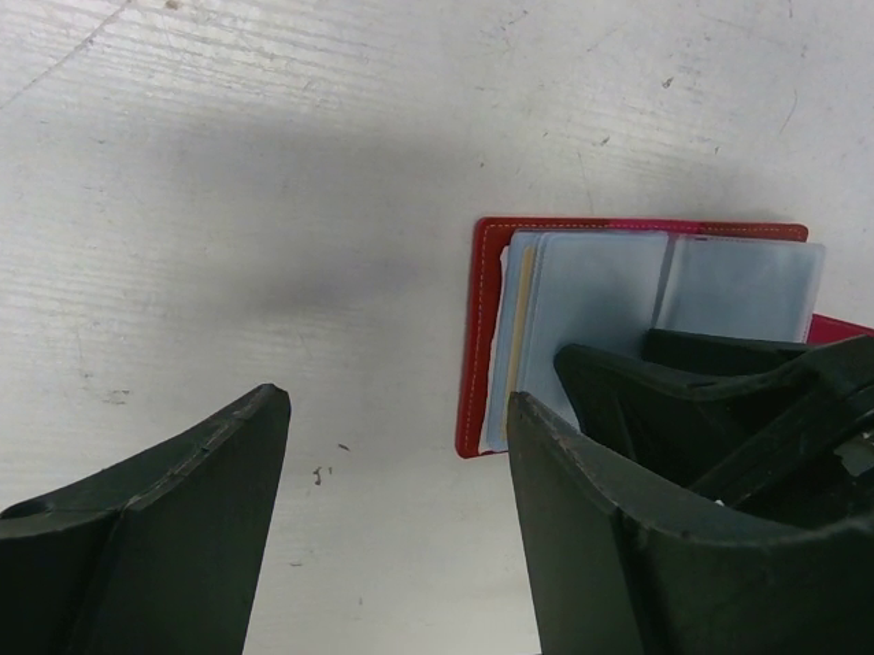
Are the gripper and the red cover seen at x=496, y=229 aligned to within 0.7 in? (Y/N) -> N
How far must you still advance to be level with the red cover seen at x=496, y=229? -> 3.7 in
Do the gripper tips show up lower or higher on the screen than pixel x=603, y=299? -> lower
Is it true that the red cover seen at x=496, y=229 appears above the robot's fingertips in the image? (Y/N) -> Y
